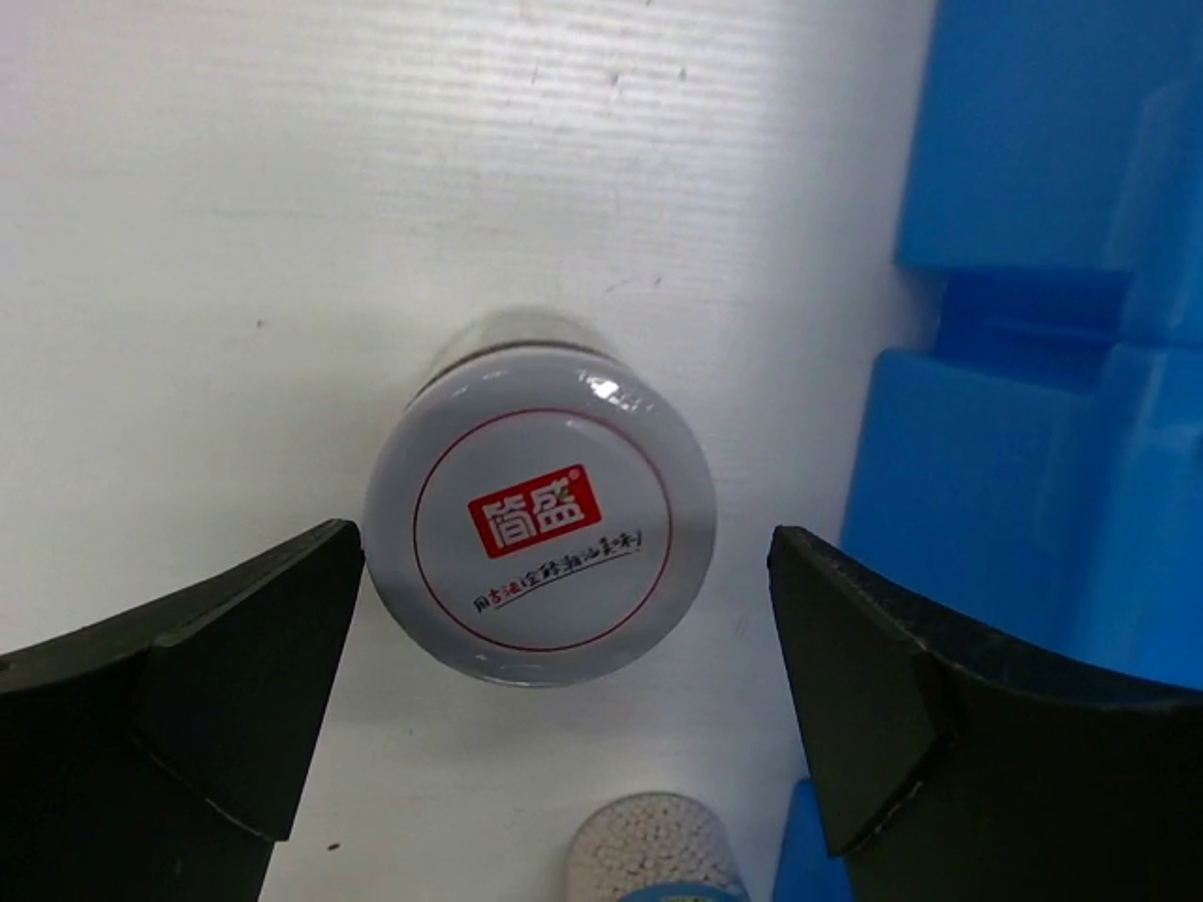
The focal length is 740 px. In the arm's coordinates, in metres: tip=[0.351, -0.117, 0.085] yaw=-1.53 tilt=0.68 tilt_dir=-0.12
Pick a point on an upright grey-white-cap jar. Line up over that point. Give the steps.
Upright grey-white-cap jar: pixel (540, 521)
Spot straight below the gripper: (560, 541)
Error right in the picture ≈ -0.006 m
Error up in the picture ≈ 0.010 m
Picture right, in the arm's axes = (cos(yaw), sin(yaw)) = (cos(-1.53), sin(-1.53)) = (0.041, -0.999)
Picture up, in the arm's axes = (-sin(yaw), cos(yaw)) = (0.999, 0.041)
Move = error right · picture right + error up · picture up = -0.006 · (0.041, -0.999) + 0.010 · (0.999, 0.041) = (0.010, 0.006) m
Target = tip + move = (0.351, -0.117) + (0.010, 0.006) = (0.361, -0.111) m
Length of the move = √(0.010² + 0.006²) = 0.012 m
Lined up to begin with (within 0.02 m)? 0.012 < 0.02, so yes
